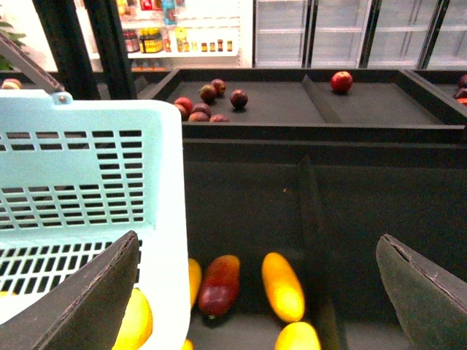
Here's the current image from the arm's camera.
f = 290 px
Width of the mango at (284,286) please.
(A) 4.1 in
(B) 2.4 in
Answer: B
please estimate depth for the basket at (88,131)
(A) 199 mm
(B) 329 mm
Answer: B
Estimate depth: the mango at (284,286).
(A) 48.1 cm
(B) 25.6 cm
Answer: A
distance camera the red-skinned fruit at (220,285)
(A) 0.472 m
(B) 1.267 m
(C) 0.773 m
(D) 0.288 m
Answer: A
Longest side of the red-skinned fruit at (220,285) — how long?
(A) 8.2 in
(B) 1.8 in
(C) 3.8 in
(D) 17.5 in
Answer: C
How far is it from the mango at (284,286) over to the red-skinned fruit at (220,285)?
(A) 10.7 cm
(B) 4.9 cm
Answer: A
